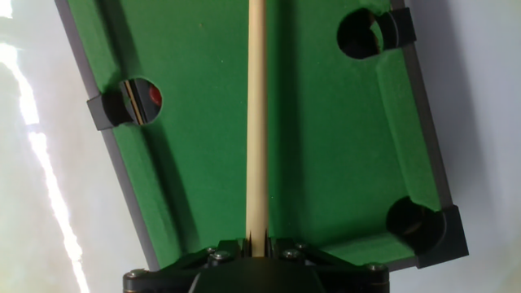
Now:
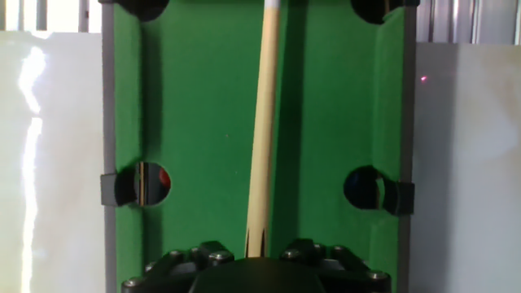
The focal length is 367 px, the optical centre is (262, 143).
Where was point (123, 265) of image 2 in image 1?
[139, 184]
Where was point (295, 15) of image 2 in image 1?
out of view
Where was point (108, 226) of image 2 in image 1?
[112, 150]
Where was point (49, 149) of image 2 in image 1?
[38, 109]
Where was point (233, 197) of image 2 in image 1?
[227, 88]
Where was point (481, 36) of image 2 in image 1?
out of view
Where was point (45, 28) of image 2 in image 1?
out of view
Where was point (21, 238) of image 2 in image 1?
[42, 205]
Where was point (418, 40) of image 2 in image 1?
out of view
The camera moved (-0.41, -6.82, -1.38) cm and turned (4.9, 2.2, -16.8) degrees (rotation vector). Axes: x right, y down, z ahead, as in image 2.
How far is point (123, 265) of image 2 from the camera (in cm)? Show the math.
In image 1: (139, 184)
Lens distortion: small
Without the rotation = (139, 184) rotated by (-4.9, -2.2, 16.8) degrees = (111, 176)
Disparity in y = 176 − 265 = -89 px
Pixels from centre = 176 − 143 = 33 px
Depth = (focal length × move down − pixels from centre × move ahead) ÷ disparity = (367 × (-6.82) − 33 × (-1.38)) ÷ (-89) = (-2502.94 − (-45.54)) ÷ (-89) = -2457.4 ÷ (-89) = 27.6 cm
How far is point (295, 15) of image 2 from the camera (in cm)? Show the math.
In image 1: out of view, so can't triangulate
Estimated depth ≈ 28.2 cm
